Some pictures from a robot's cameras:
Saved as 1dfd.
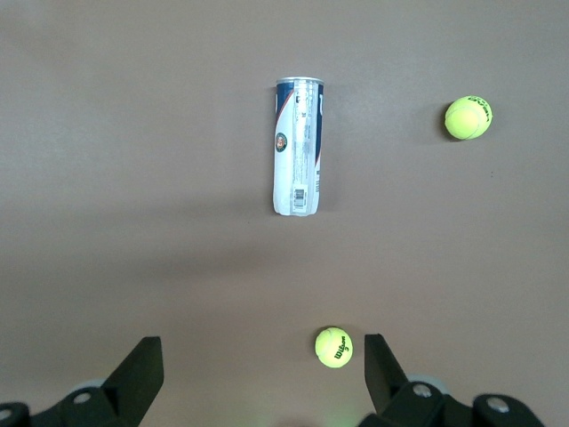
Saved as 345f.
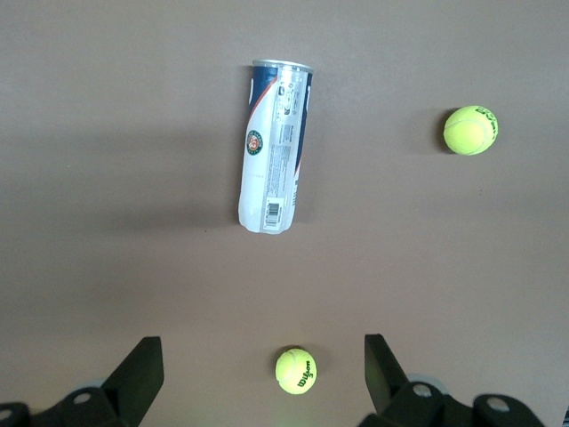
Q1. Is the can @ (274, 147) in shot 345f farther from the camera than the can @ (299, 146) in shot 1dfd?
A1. no

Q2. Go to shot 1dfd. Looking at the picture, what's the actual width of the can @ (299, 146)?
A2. 2.8 in

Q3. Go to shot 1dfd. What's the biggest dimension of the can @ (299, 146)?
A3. 8.3 in

